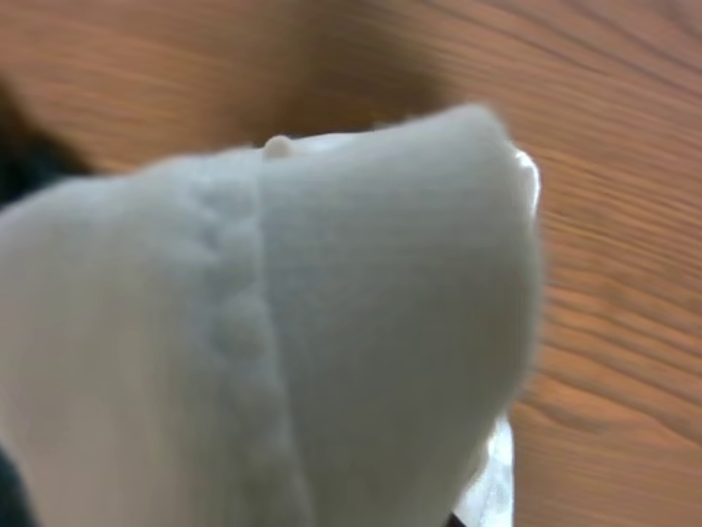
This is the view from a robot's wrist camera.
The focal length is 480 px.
What depth would a depth sensor at the camera report for the spot at (632, 264)?
Options: 12.2 cm | 26.3 cm
26.3 cm
What depth would a depth sensor at the camera report for the spot at (553, 476)?
Options: 37.8 cm | 24.8 cm
24.8 cm
What depth would a depth sensor at the camera report for the spot at (696, 319)?
Options: 26.6 cm | 39.6 cm
26.6 cm
What depth would a depth sensor at the camera report for the spot at (427, 85)?
Options: 13.1 cm | 25.3 cm | 6.8 cm
25.3 cm
What depth would a depth sensor at the camera report for the spot at (246, 44)?
Options: 24.0 cm | 38.7 cm
24.0 cm
